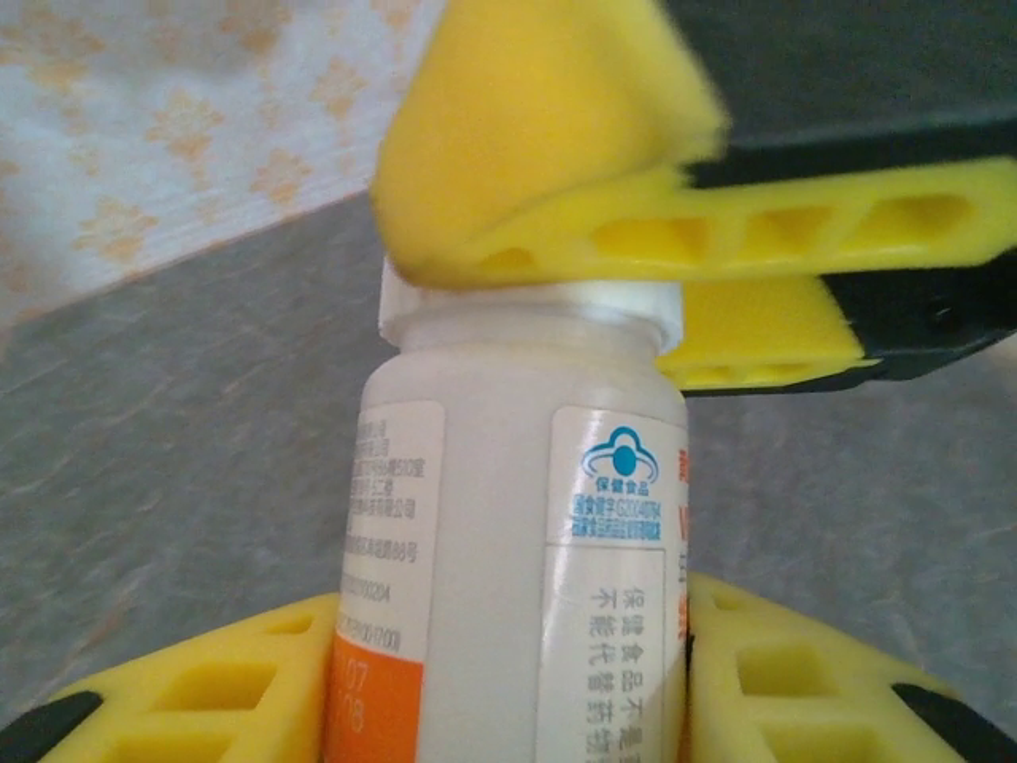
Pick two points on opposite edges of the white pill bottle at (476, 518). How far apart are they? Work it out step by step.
Actual size ≈ 3.9 cm
Edge pixels: (350, 515), (687, 524)
Size in pixels = √((687 - 350)² + (524 - 515)²) = 337 px
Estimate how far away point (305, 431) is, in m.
0.389
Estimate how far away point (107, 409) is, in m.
0.384
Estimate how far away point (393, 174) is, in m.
0.070
